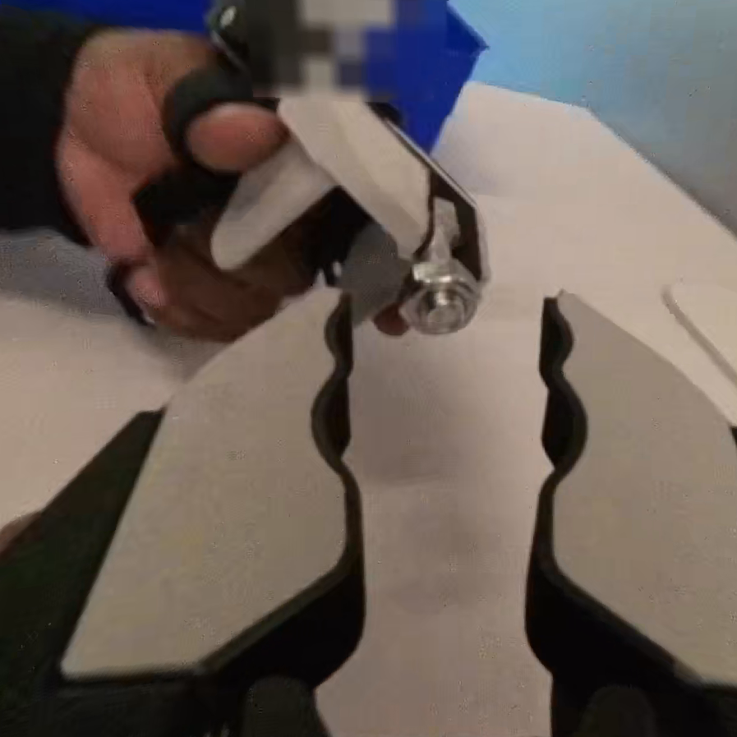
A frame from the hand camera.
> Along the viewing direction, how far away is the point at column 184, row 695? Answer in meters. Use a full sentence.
Measured from the camera, the point at column 184, row 695 is 0.065 m away.
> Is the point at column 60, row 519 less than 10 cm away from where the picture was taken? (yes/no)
yes
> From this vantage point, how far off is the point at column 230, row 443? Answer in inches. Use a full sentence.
In camera coordinates, the point at column 230, row 443 has a depth of 3.5 in.
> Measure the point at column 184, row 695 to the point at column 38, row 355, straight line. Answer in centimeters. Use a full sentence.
The direct distance between the point at column 184, row 695 and the point at column 38, row 355 works out to 21.6 cm.
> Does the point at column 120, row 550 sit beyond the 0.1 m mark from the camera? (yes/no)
no
